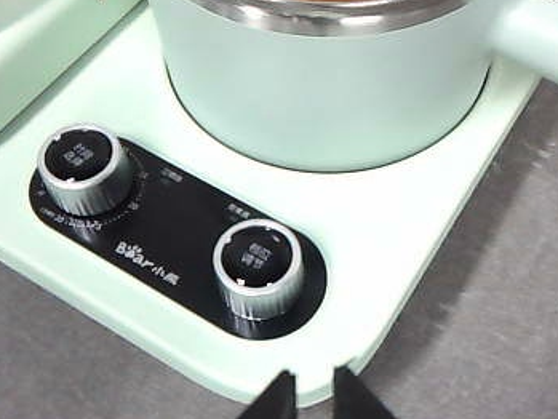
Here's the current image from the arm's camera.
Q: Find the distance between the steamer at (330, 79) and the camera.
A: approximately 25.8 cm
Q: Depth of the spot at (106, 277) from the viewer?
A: approximately 28.5 cm
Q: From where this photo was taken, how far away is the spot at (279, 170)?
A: approximately 31.0 cm
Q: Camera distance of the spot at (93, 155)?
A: approximately 29.2 cm
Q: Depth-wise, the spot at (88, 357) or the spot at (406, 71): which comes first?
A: the spot at (406, 71)
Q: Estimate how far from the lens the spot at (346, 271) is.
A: approximately 28.3 cm
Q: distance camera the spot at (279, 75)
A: approximately 26.0 cm
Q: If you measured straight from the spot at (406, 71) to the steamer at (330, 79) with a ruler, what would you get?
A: approximately 2.9 cm
